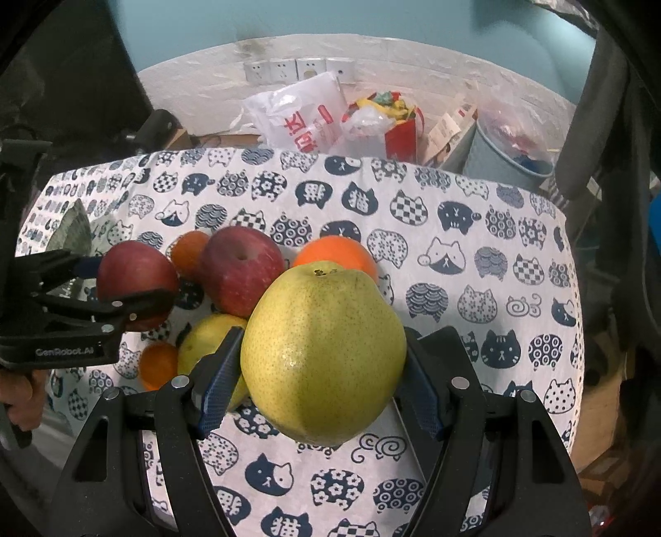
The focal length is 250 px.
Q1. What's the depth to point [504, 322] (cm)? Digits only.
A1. 18.6

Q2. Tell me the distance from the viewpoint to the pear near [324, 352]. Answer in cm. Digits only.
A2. 7.7

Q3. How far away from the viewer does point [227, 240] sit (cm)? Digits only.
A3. 18.3

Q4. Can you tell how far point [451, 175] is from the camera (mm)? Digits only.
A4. 243

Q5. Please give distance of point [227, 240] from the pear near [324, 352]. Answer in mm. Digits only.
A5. 136

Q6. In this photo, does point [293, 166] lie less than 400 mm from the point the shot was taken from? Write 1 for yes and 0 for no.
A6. 1

